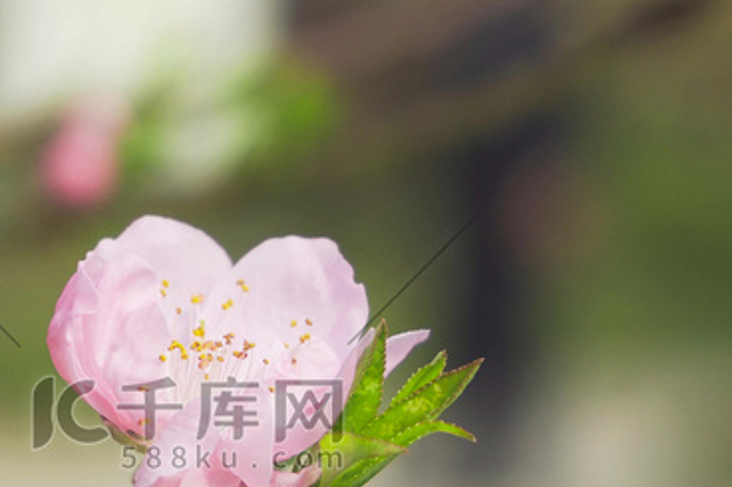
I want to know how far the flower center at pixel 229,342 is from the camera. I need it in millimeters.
202 millimeters from the camera.
